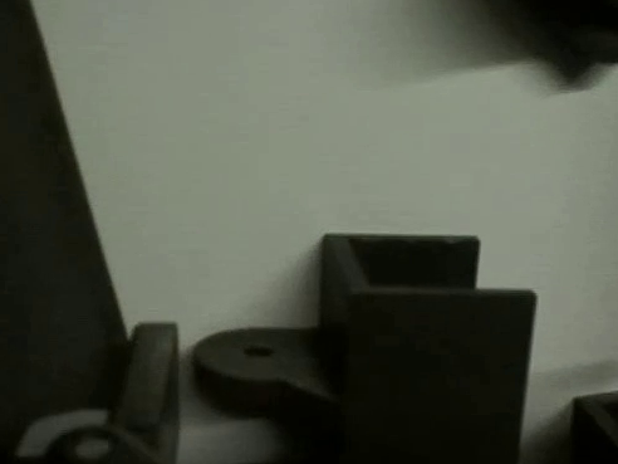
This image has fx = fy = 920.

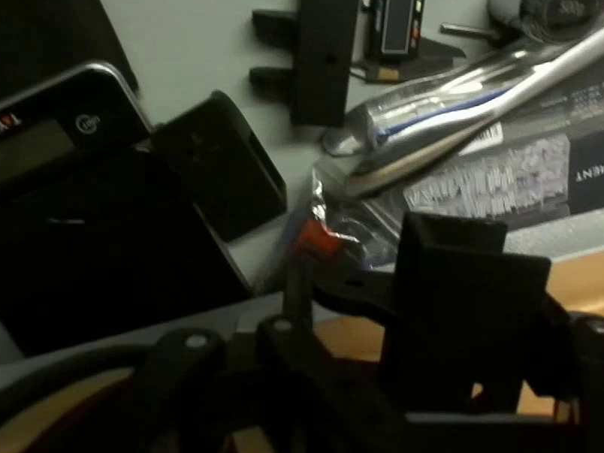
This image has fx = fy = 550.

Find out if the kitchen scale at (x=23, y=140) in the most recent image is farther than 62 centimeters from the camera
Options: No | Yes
No
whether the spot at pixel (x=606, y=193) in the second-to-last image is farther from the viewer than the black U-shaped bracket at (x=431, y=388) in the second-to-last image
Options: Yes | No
Yes
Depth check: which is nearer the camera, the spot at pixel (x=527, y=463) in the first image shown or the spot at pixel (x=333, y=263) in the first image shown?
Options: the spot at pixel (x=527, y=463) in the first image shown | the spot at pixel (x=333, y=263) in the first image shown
the spot at pixel (x=333, y=263) in the first image shown
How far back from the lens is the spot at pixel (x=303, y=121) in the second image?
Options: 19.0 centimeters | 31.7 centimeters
31.7 centimeters
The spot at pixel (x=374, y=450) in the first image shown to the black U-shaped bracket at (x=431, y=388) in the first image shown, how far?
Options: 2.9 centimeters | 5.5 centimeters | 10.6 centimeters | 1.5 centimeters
1.5 centimeters
